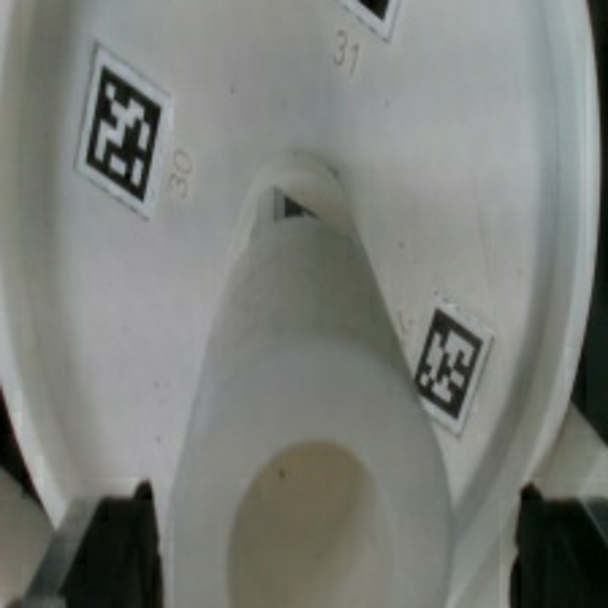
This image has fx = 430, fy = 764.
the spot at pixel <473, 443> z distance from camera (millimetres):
166
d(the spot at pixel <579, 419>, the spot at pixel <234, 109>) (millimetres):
137
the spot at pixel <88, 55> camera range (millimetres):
136
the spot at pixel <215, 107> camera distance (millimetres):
142
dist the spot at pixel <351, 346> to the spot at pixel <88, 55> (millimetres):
118
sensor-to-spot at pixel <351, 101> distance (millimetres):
143
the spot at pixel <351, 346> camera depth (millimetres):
59
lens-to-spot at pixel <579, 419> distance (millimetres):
156
